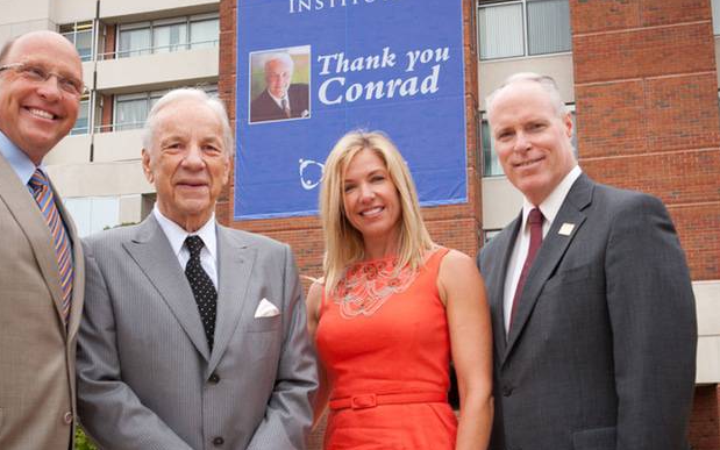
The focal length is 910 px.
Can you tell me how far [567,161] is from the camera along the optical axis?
11.9 feet

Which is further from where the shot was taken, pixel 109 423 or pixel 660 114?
pixel 660 114

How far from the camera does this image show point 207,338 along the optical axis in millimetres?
3182

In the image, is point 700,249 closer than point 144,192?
Yes

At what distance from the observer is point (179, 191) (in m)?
3.34

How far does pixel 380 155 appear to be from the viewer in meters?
3.80

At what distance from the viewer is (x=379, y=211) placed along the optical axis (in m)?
3.77

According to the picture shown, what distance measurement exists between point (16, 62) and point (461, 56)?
18987 mm

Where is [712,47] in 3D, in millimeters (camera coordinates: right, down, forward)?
(7851, -3973, 20745)

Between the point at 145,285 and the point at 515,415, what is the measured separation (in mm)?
1404

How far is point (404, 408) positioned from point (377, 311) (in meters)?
0.39

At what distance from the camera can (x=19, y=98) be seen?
316 cm

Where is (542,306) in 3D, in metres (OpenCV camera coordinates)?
(0.65, 0.29, 3.27)

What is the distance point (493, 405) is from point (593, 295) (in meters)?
0.65

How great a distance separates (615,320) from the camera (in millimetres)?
3085

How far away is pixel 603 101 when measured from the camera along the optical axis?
2114cm

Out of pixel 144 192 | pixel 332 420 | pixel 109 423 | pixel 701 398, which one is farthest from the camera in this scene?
pixel 144 192

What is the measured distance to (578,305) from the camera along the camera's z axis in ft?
10.5

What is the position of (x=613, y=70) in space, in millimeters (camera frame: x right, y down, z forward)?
(5804, -3549, 21198)

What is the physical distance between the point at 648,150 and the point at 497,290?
59.8 feet

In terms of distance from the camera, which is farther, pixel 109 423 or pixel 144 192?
pixel 144 192

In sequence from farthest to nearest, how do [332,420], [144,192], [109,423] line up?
[144,192]
[332,420]
[109,423]

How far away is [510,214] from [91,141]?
51.3 ft
